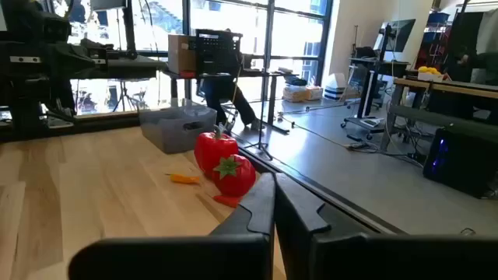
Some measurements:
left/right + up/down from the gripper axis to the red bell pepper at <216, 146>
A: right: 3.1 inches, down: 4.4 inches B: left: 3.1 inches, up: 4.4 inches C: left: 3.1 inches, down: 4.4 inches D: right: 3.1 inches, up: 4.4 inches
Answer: C: left: 3.1 inches, down: 4.4 inches
